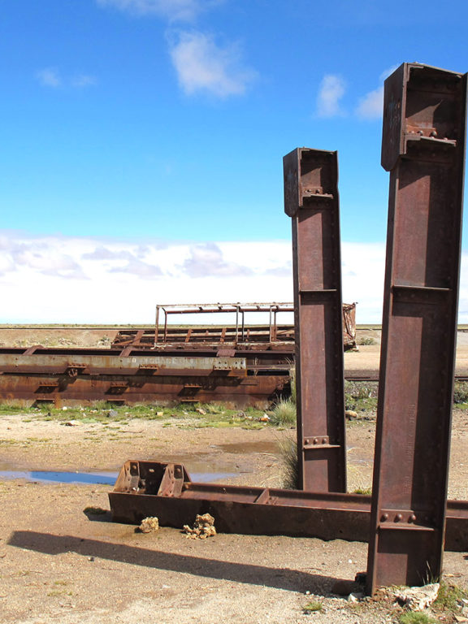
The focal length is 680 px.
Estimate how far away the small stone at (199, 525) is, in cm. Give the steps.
Opposite edges: (182, 531), (216, 531)
Real size: about 30.4 cm
Size in the image = 216 - 182 = 34 px
Distance from the camera = focal length * real size / size in the image = 680 * 30.4 / 34 = 608.0 cm
